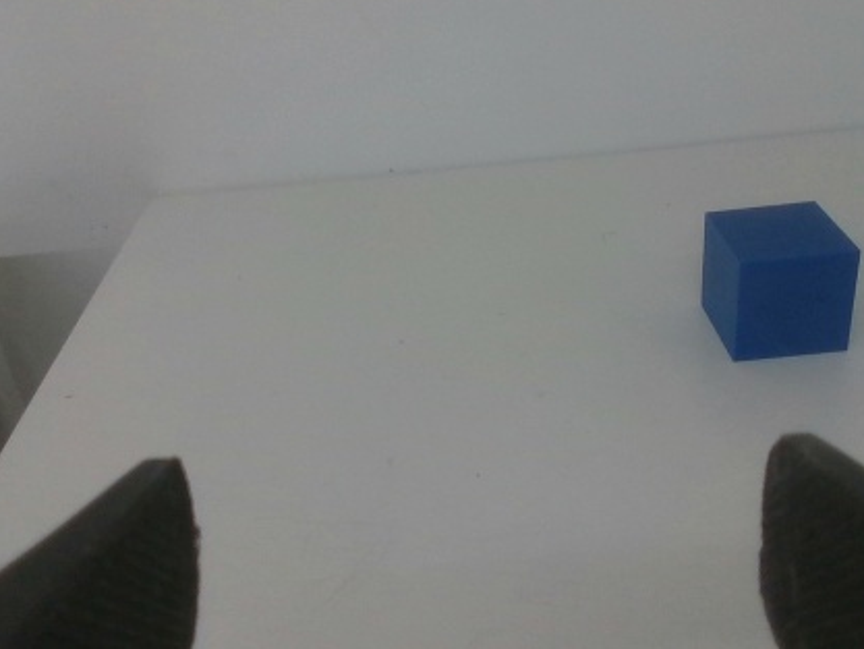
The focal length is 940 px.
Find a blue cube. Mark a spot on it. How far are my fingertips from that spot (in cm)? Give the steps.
Where the fingertips would meet: pixel (495, 506), depth ≈ 11.9 cm
Blue cube: pixel (780, 254), depth ≈ 38.1 cm
Ahead = object depth - fingertip depth = 38.1 - 11.9 = 26.2 cm
Right of the fingertips ≈ 12.4 cm
Down from the fingertips ≈ -4.0 cm
Total distance = sqrt(ahead^2 + right^2 + down^2) = sqrt(26.2^2 + 12.4^2 + (-4.0)^2) = 29.3 cm
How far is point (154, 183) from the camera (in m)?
0.633
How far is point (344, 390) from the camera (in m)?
0.417
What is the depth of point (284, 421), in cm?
40.1
